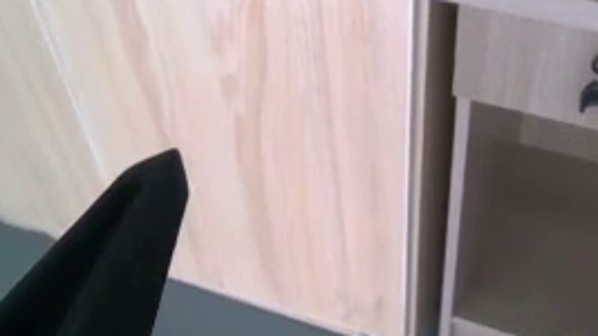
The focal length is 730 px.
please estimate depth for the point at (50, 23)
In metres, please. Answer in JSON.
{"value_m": 0.896}
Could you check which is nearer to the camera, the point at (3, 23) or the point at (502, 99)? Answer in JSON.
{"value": "point at (502, 99)"}
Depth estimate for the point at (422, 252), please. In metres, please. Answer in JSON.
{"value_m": 0.941}
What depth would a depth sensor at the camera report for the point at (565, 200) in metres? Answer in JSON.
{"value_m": 1.162}
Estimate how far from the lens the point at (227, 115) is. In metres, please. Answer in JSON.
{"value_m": 0.880}
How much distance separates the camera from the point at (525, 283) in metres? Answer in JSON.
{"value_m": 1.077}
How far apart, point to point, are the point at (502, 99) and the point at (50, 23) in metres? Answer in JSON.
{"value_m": 0.524}
